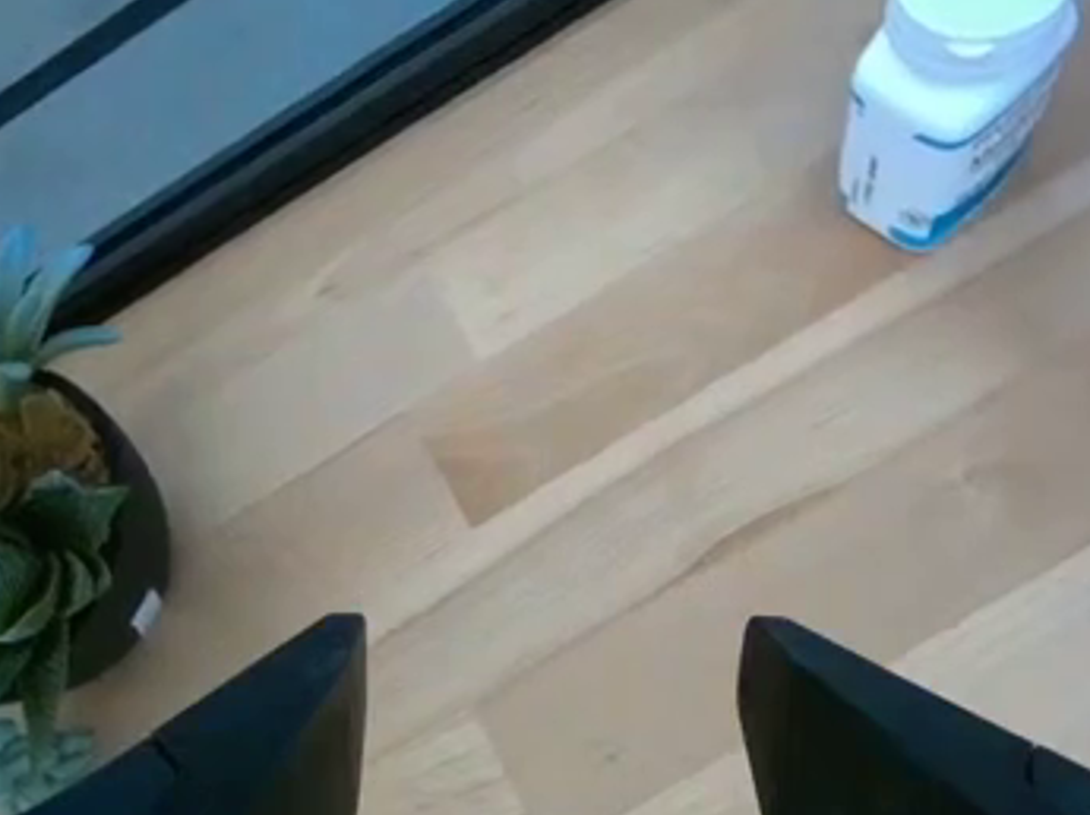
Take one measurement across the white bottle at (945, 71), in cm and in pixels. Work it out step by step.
Physical size ≈ 4.7 cm
Endpoints: (868, 42), (1040, 107)
Size in pixels = √((1040 - 868)² + (107 - 42)²) = 184 px
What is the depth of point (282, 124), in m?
0.365
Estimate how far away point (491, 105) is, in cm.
36.5
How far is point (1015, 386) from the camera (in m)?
0.285
